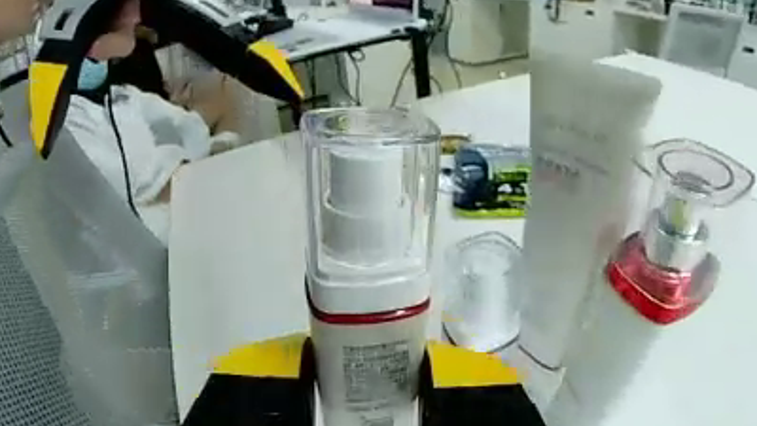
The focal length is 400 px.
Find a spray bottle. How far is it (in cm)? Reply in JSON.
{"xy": [368, 292], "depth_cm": 7.9}
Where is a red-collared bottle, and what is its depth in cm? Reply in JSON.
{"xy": [653, 273], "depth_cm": 10.2}
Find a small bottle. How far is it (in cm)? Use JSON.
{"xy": [479, 292], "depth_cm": 13.3}
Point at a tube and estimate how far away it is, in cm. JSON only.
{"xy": [578, 188], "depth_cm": 14.0}
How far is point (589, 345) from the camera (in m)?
0.13
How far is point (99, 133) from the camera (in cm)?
69.9
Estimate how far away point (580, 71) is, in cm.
13.0
